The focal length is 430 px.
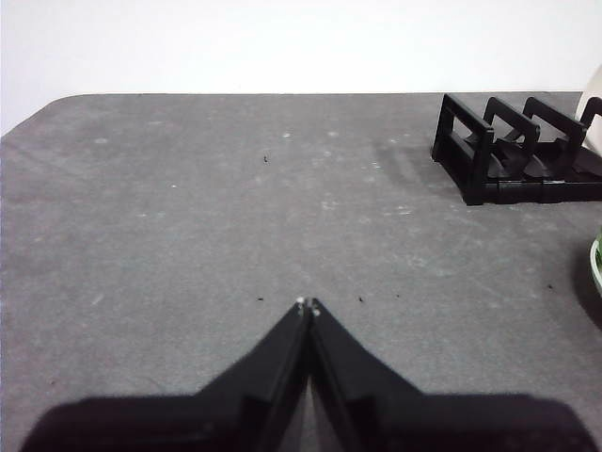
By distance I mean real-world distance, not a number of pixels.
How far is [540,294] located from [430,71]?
1.752 feet

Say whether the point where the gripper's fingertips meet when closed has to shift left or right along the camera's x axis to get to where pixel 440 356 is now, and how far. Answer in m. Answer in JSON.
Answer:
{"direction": "right", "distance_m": 0.083}

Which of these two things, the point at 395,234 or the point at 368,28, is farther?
the point at 368,28

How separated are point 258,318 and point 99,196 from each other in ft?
0.782

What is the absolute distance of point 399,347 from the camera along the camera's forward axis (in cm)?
27.2

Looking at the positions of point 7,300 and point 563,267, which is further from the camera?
point 563,267

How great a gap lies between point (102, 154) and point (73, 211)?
0.436ft

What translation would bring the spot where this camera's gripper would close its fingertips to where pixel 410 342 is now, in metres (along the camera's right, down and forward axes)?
(0.066, 0.048, 0.143)

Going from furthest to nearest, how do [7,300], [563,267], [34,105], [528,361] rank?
[34,105]
[563,267]
[7,300]
[528,361]

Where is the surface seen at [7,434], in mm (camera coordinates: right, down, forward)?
(-155, 107, 219)

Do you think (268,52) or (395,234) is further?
(268,52)

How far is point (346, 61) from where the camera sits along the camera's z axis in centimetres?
72.2

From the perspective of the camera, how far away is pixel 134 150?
52.2 cm

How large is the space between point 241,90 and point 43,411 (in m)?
0.605

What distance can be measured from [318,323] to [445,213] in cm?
33.0

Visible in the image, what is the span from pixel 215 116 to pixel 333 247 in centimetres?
36.2

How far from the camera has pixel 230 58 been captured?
706 mm

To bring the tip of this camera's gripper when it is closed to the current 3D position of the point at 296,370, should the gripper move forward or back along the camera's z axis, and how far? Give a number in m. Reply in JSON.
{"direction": "back", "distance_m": 0.030}

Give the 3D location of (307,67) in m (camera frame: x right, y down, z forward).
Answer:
(-0.001, -0.269, 0.722)

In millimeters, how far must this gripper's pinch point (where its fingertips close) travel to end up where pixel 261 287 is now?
188

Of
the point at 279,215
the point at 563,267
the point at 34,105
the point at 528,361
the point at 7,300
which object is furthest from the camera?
the point at 34,105

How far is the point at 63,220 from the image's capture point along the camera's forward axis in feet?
1.270

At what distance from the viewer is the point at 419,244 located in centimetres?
36.7

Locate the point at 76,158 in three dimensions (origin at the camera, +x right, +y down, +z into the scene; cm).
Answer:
(-26.8, -7.9, 49.8)

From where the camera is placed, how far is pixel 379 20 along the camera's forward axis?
691 mm

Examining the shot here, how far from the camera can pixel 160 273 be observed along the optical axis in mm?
327

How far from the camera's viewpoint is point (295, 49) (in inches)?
27.79
